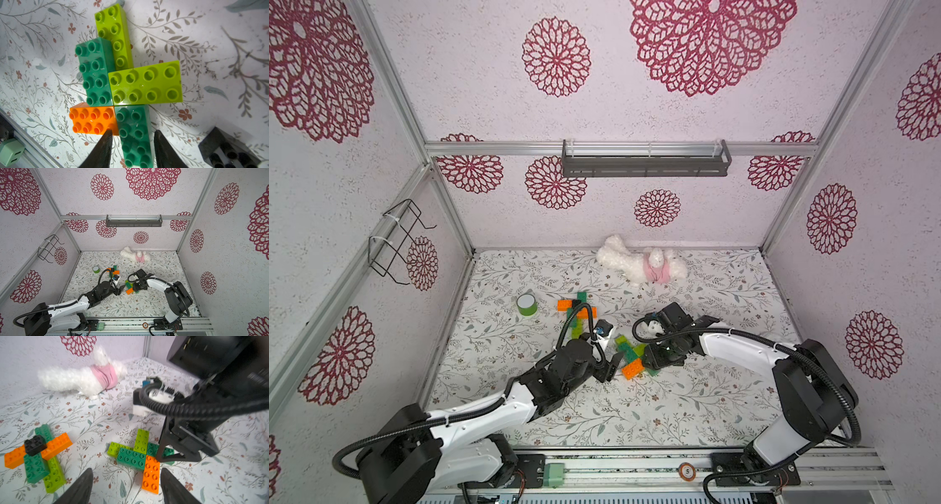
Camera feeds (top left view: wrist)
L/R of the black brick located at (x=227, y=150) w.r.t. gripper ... Right.
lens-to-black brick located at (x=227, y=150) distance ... 0.09 m.
